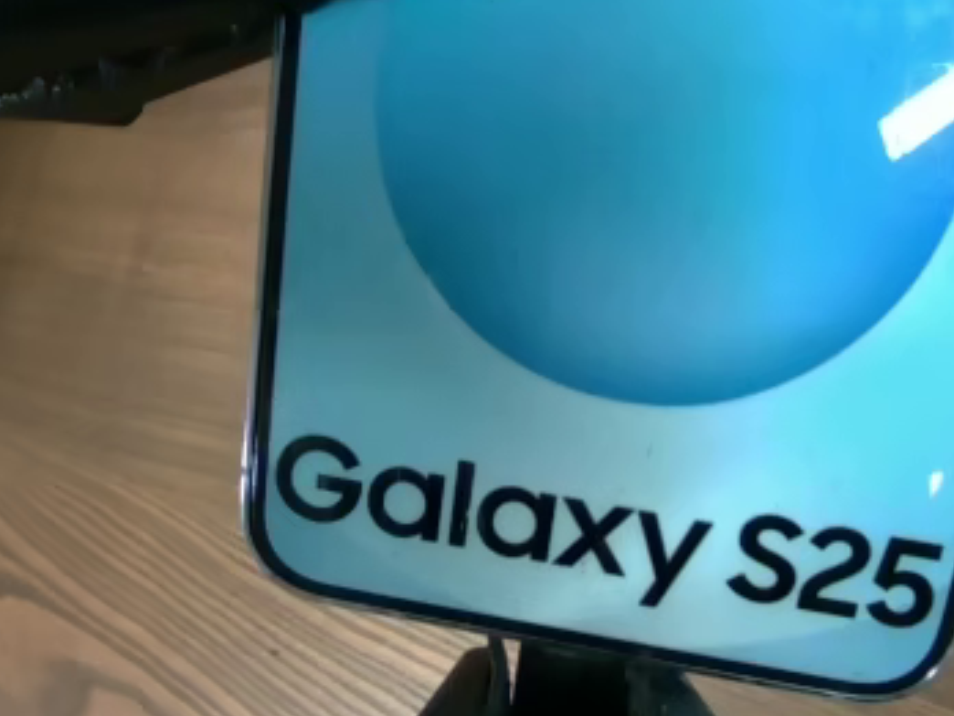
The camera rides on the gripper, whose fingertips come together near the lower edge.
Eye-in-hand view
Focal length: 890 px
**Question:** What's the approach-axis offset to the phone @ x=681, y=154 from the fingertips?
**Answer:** 0.007 meters

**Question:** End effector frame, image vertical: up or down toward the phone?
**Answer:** Up

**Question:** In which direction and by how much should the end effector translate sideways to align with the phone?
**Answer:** Right by 0.010 meters

